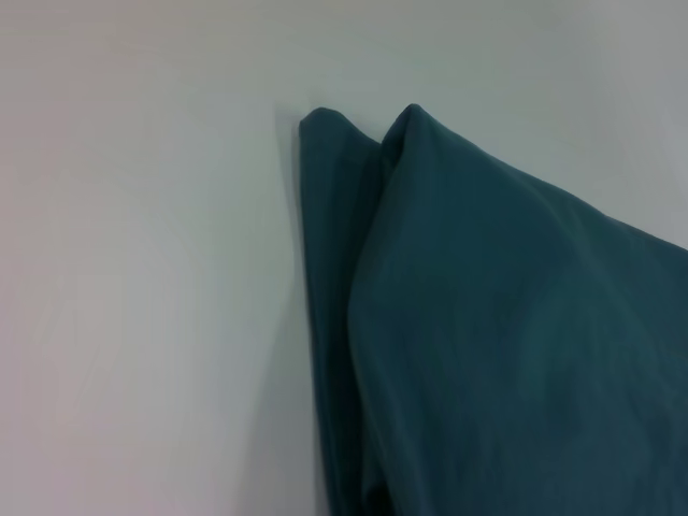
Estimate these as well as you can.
[request] Please tell me the depth of pixel (444, 67) as seen from the camera.
[reply] Roughly 41.6 cm from the viewpoint.
[request] Order pixel (268, 492) and pixel (403, 374) by distance to the camera: which is closest?
[reply] Going with pixel (268, 492).
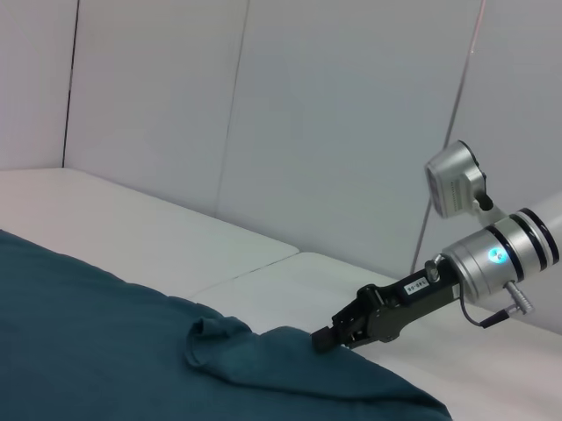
[request] Please tell me the depth of the bunched sleeve @ (214, 338) as seen from the camera.
[reply] Roughly 51.4 cm from the viewpoint.
[request] Order pixel (250, 394) and pixel (415, 103) by distance to the camera: which is closest?
[reply] Going with pixel (250, 394).
